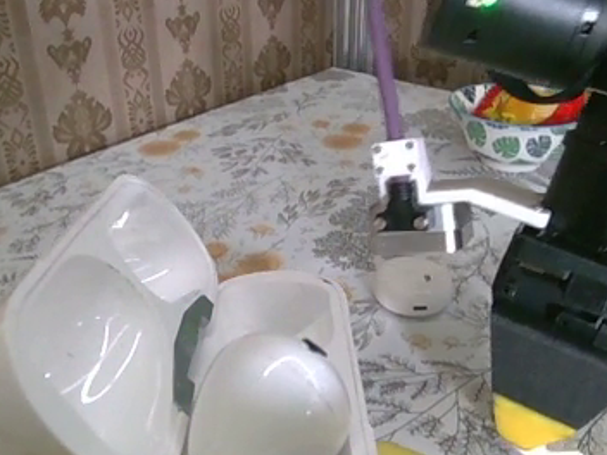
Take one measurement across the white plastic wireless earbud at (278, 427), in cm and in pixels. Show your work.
Physical size ~ 1.4 cm
Opposite edges: (190, 427), (349, 427)
Size in pixels = 349 - 190 = 159 px
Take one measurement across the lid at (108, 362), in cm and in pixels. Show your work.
Physical size ~ 2.1 cm
Opposite edges: (21, 281), (185, 434)
Size in pixels = sqrt((185 - 21)**2 + (434 - 281)**2) = 224 px
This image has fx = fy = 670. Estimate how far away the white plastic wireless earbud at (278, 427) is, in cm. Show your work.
Distance from the camera = focal length * physical size / size in pixels = 670 * 1.4 / 159 = 5.9 cm
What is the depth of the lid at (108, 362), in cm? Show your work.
Distance from the camera = focal length * physical size / size in pixels = 670 * 2.1 / 224 = 6.3 cm
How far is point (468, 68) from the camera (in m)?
0.844
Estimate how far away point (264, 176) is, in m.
0.604
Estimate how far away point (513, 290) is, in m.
0.266
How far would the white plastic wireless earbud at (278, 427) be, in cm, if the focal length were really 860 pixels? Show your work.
Distance from the camera = focal length * physical size / size in pixels = 860 * 1.4 / 159 = 7.6 cm
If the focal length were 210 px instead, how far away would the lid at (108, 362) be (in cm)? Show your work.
Distance from the camera = focal length * physical size / size in pixels = 210 * 2.1 / 224 = 2.0 cm
